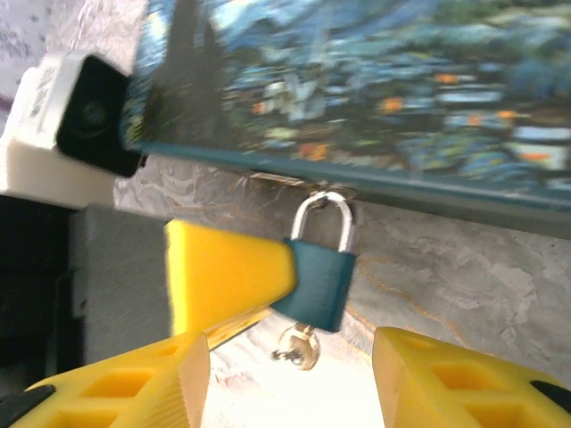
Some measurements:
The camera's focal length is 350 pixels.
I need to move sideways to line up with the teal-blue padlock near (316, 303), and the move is 0.8 cm to the right.
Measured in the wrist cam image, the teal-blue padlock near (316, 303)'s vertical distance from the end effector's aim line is 0.3 cm up.
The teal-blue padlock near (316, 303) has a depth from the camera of 10.4 cm.
